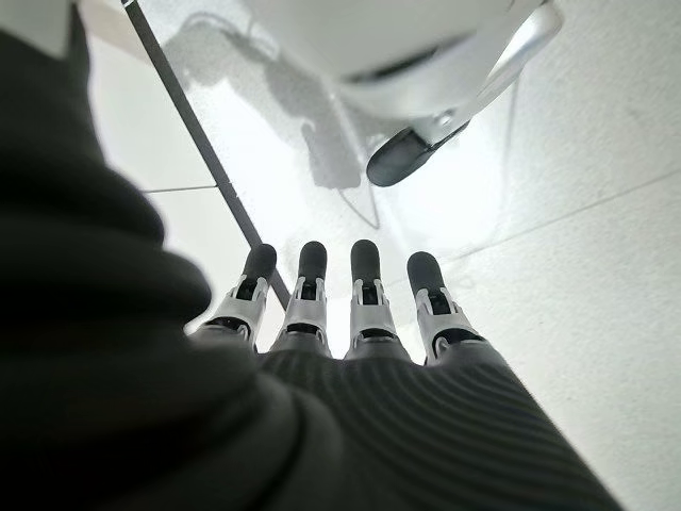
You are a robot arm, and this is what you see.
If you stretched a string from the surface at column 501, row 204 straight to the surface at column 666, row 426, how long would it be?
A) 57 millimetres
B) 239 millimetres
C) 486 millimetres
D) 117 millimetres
C)
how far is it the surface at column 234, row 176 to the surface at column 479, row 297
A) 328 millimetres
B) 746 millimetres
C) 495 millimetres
C)
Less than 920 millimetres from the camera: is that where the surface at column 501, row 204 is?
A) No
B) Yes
B)
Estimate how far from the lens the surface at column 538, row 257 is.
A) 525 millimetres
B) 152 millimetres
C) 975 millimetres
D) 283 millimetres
A)
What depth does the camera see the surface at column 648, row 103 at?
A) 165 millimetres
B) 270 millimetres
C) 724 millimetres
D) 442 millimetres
D)
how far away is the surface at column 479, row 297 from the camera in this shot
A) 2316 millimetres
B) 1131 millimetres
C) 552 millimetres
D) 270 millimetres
C)
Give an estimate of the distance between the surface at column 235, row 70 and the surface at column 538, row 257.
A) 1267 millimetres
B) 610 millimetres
B)
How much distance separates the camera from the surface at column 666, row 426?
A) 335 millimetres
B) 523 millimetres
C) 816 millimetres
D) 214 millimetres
B)
